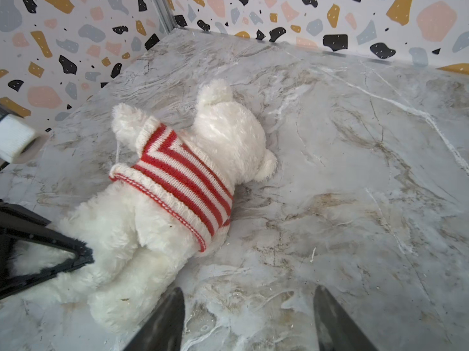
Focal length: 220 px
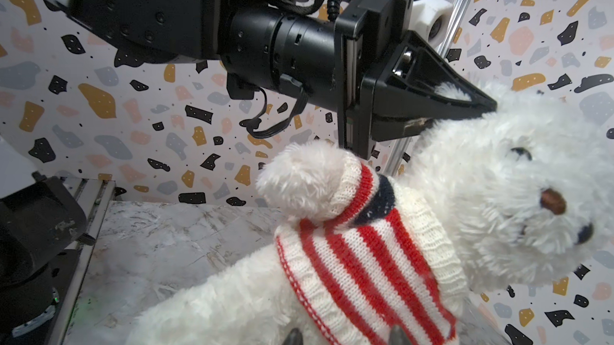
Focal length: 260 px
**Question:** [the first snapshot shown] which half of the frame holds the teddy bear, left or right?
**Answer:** Left

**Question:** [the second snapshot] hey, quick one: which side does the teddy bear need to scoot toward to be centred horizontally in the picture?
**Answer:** Left

